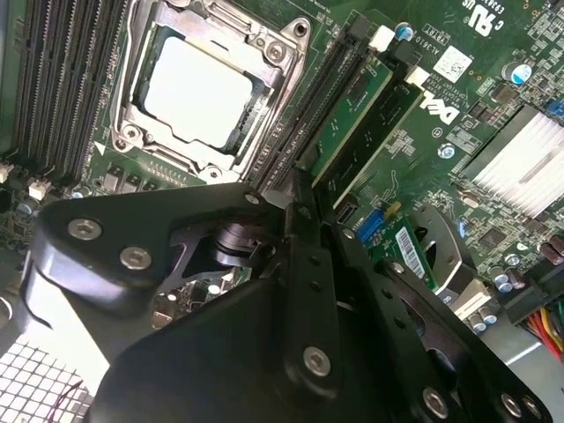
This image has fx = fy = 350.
From where this photo was taken, how far away is the spot at pixel <383, 65>? [m] Around 0.140 m.
From where this photo was taken, how far away is the spot at pixel <372, 307>? [m] Around 0.090 m.
From where this photo was taken, how far away is the spot at pixel <517, 212>? [m] Around 0.193 m.
From where this photo was taken, how far away is the spot at pixel <334, 303>? [m] Around 0.083 m.
From where this photo was taken, how far away is the spot at pixel <464, 137>? [m] Around 0.173 m.
From where this photo was taken, how far away is the spot at pixel <469, 359>? [m] Around 0.090 m.
Estimate how far from the lens the spot at pixel <237, 16> is. [m] I'd say 0.147 m.
